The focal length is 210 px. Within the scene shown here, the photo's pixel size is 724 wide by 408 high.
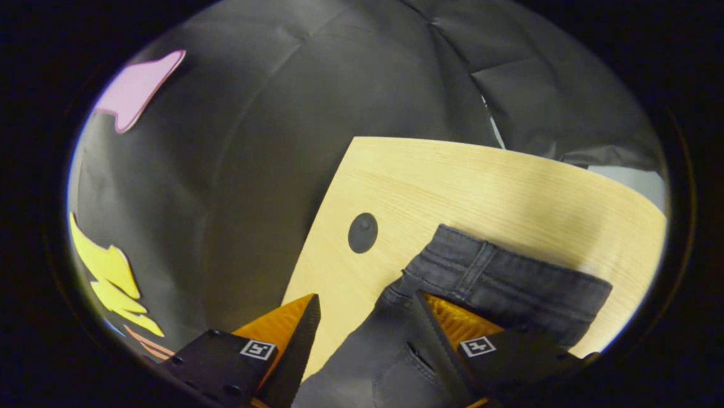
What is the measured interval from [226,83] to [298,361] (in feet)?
1.195

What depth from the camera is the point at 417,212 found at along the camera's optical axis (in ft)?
0.626

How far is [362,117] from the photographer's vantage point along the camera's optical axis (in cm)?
33.8

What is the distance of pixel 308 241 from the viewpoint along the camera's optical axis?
0.354 metres

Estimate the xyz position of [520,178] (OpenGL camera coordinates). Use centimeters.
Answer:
(12.1, 2.4, -11.9)

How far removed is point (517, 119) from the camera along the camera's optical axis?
0.444 metres

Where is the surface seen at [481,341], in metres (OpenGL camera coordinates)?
(0.052, -0.066, -0.056)

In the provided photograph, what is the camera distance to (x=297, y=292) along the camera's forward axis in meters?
0.330

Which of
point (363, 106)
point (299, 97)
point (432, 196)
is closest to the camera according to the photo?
point (432, 196)

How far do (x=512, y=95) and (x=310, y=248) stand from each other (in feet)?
2.254

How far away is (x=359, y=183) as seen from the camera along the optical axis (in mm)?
287

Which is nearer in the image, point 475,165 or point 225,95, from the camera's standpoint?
point 475,165

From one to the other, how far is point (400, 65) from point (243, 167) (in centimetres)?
33.4

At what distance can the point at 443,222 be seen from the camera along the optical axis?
0.165m

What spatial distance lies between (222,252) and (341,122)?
321 mm

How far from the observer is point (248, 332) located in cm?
7.1

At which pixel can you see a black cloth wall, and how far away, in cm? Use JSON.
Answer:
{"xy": [263, 139], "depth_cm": 26.9}

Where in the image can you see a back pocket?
(401, 372)
